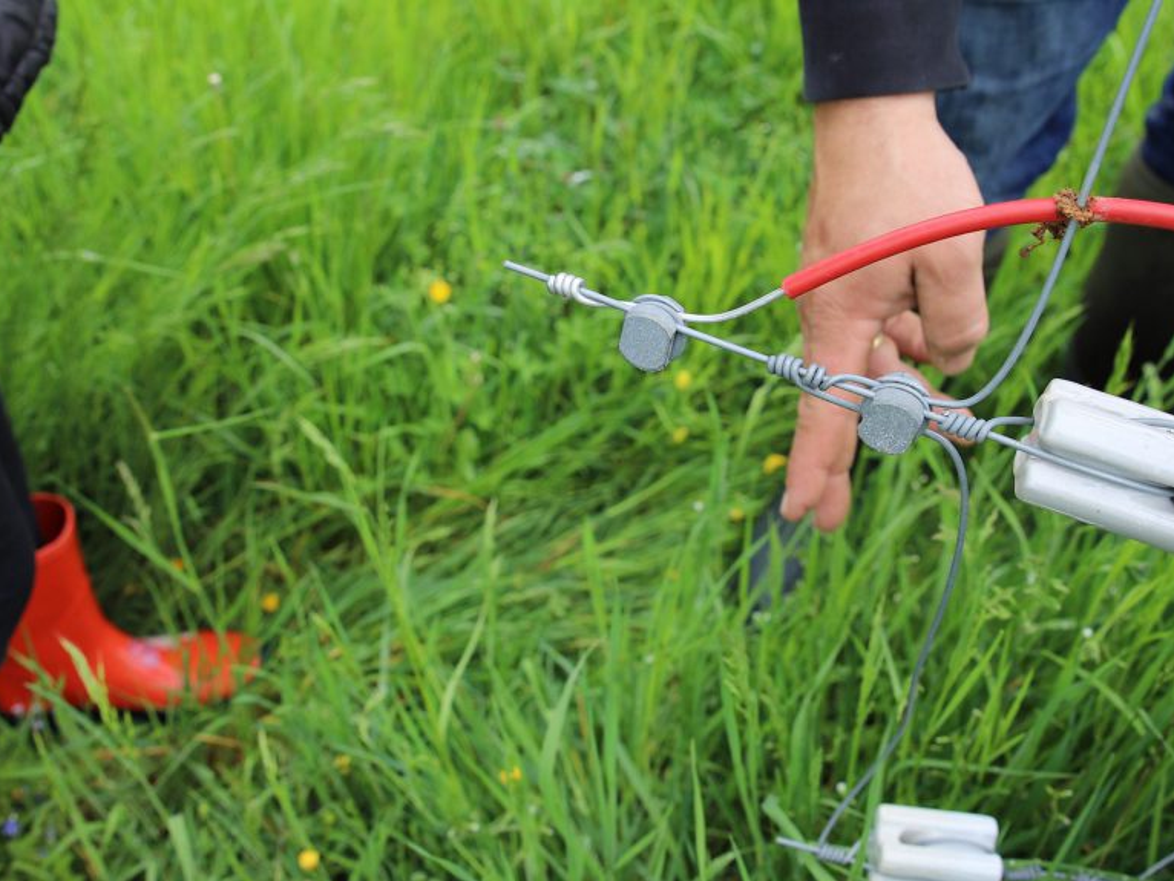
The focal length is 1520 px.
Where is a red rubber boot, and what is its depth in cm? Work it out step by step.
Location: (104, 642)
Endpoints: (26, 604), (230, 694)
Size in pixels = sqrt((230 - 26)**2 + (694 - 604)**2) = 223 px
Actual size ~ 18.5 cm
Depth = focal length * actual size / size in pixels = 1520 * 18.5 / 223 = 126.1 cm
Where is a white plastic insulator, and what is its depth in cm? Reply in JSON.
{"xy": [1136, 461], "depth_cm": 63.7}
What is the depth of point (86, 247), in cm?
142.9
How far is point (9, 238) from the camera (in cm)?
141.3
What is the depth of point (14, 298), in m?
1.380
